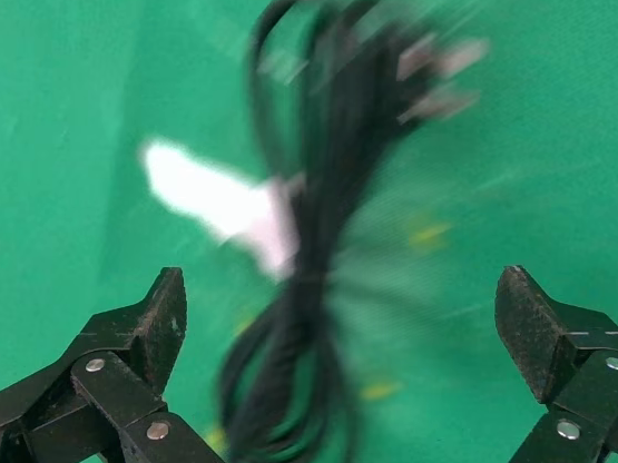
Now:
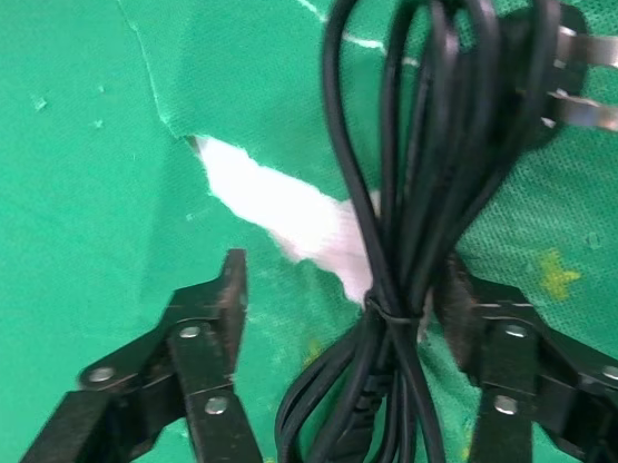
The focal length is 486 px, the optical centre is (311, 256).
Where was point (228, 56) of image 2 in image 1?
[163, 73]
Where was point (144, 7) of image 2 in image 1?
[94, 37]
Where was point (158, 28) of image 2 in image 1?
[106, 54]
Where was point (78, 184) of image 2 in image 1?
[41, 191]
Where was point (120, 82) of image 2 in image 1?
[76, 101]
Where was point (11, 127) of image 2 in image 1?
out of view
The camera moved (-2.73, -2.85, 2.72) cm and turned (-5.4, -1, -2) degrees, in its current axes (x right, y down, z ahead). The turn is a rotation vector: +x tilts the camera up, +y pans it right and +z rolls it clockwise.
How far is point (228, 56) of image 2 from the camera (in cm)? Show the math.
In image 1: (163, 73)
Lens distortion: small
Without the rotation = (163, 73) rotated by (5.4, 1, 2) degrees = (174, 15)
Disparity in x = 174 - 228 = -54 px
Pixels from centre = 174 - 311 = -137 px
Depth = (focal length * move right - pixels from centre * move ahead) / disparity = (486 * (-2.73) - (-137) * 2.72) / (-54) = (-1326.78 - (-372.64)) / (-54) = -954.14 / (-54) = 17.7 cm
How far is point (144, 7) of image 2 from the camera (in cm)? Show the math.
In image 1: (94, 37)
Lens distortion: small
Without the rotation = (94, 37) rotated by (5.4, 1, 2) degrees = (103, -27)
Disparity in x = 103 - 144 = -41 px
Pixels from centre = 103 - 311 = -208 px
Depth = (focal length * move right - pixels from centre * move ahead) / disparity = (486 * (-2.73) - (-208) * 2.72) / (-41) = (-1326.78 - (-565.76)) / (-41) = -761.02 / (-41) = 18.6 cm
